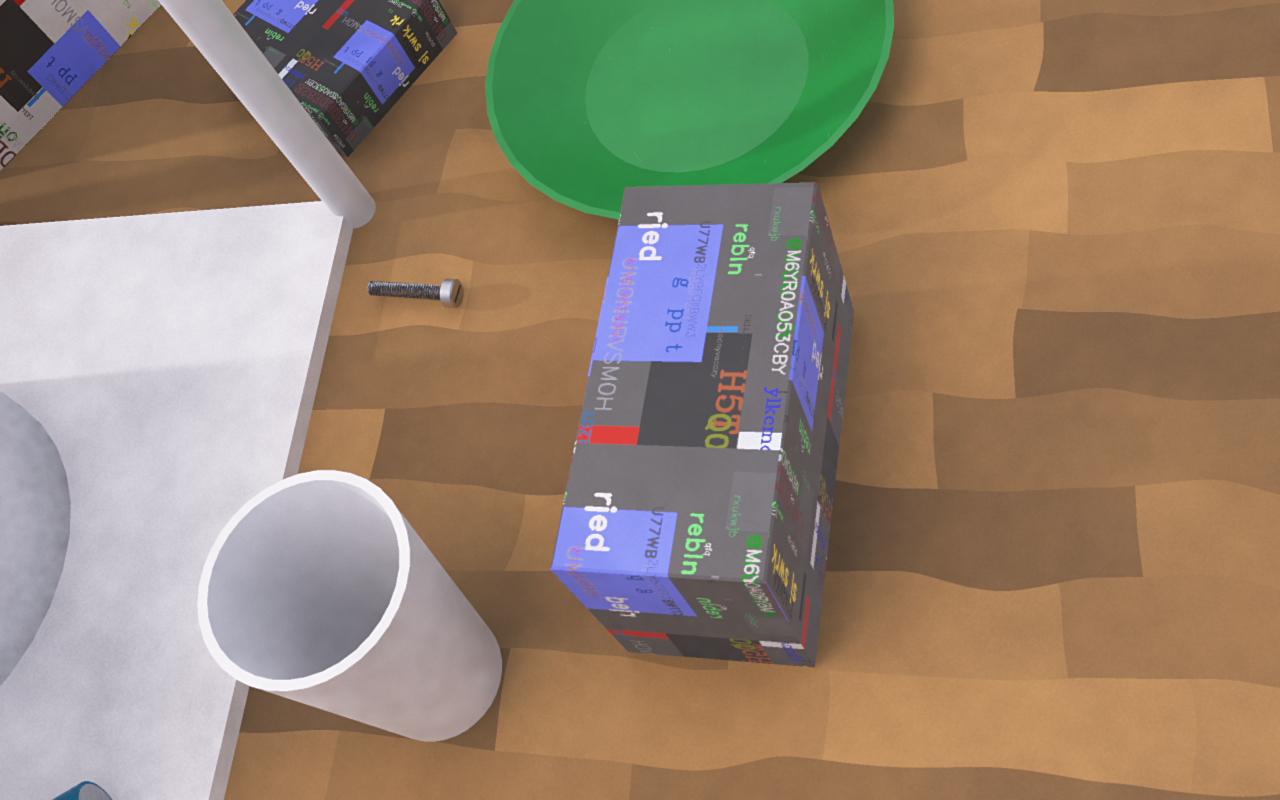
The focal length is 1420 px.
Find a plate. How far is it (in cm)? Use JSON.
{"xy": [677, 90], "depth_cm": 57.0}
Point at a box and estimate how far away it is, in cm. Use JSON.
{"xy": [711, 425], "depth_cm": 40.8}
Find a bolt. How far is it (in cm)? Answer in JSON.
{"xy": [421, 291], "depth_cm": 55.4}
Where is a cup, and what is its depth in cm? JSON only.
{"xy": [331, 596], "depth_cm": 46.0}
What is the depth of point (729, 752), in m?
0.447
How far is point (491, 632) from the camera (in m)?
0.485
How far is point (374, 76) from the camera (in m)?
0.597
